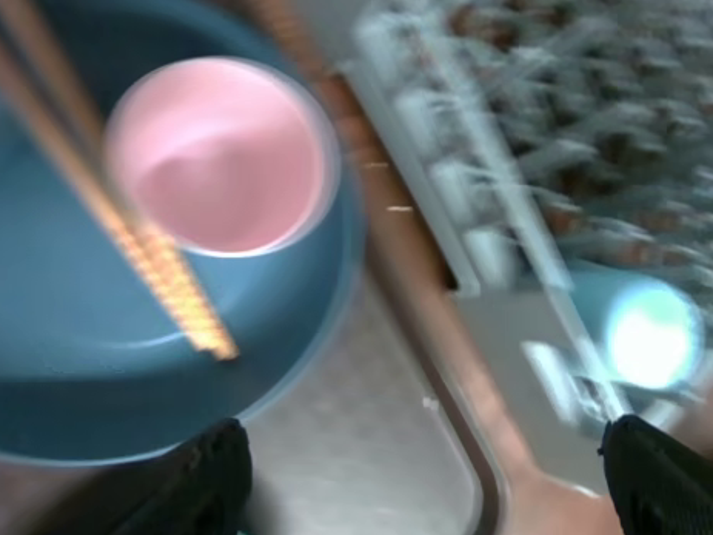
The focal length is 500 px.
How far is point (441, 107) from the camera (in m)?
0.25
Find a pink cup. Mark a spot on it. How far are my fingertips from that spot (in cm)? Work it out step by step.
Where the fingertips would meet: at (419, 443), depth ≈ 9.5 cm
Pink cup: at (220, 158), depth ≈ 22.0 cm
Forward = object depth - fingertip depth = 22.0 - 9.5 = 12.5 cm
Right of the fingertips ≈ -8.9 cm
Down from the fingertips ≈ -8.1 cm
Straight-line distance = √(forward² + right² + down²) = √(12.5² + (-8.9)² + (-8.1)²) = 17.4 cm
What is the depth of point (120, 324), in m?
0.24
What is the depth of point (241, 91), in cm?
19.8
